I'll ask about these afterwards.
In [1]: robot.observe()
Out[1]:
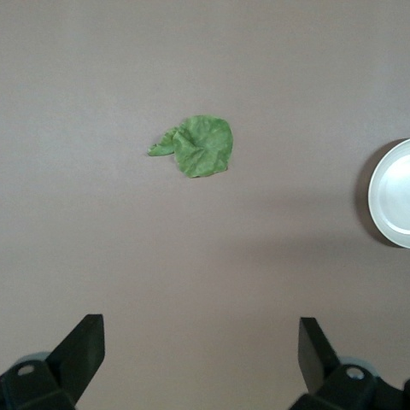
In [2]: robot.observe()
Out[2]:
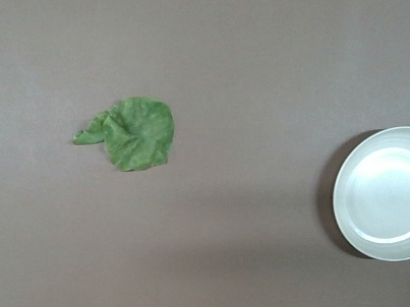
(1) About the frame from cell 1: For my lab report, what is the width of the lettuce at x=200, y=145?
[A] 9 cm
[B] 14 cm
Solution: B
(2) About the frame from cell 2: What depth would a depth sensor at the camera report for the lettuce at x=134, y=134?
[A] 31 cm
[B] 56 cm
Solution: B
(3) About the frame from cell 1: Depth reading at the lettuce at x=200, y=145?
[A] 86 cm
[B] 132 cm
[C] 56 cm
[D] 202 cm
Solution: C
